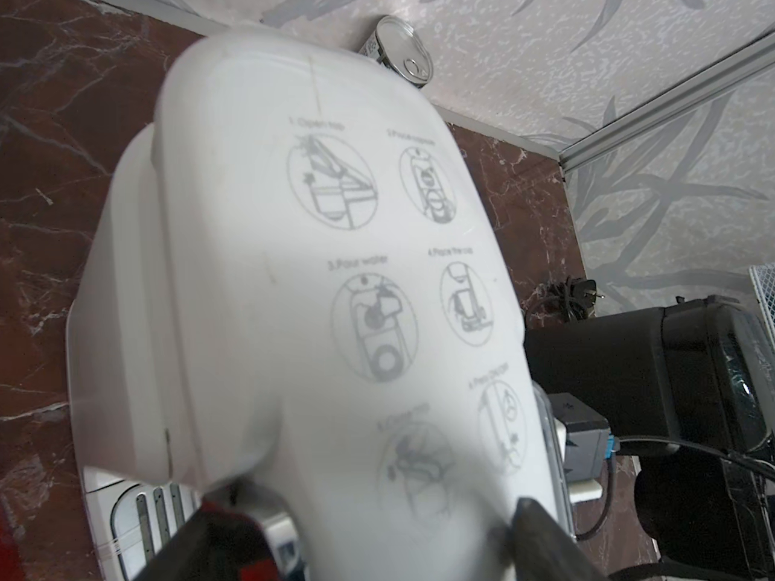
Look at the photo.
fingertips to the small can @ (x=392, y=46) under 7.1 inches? No.
